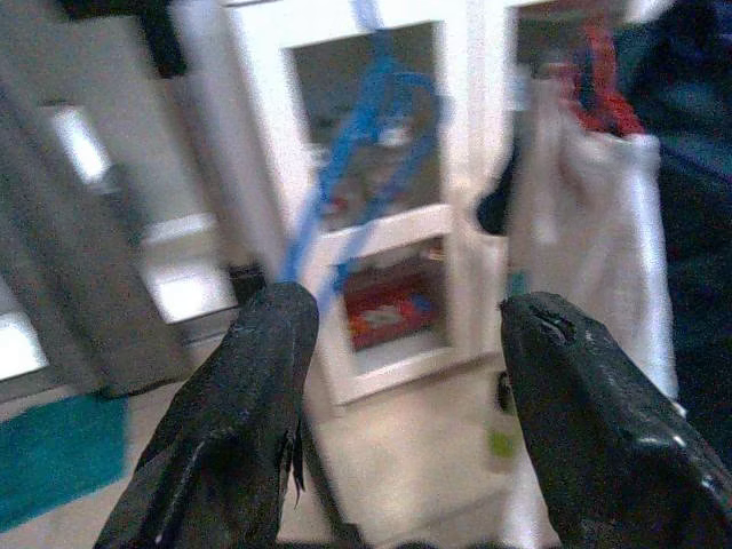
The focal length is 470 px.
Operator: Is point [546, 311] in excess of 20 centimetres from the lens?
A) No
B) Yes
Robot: A)
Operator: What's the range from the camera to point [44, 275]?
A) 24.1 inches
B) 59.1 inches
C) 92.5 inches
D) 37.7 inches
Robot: D)
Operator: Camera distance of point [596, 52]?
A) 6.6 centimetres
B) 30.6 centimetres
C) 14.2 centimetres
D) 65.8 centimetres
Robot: B)
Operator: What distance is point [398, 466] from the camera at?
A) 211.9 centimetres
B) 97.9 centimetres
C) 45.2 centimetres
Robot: B)
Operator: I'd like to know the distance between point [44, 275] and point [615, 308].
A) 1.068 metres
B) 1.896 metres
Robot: A)
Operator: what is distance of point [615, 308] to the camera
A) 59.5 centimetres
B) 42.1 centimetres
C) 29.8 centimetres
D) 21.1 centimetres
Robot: C)
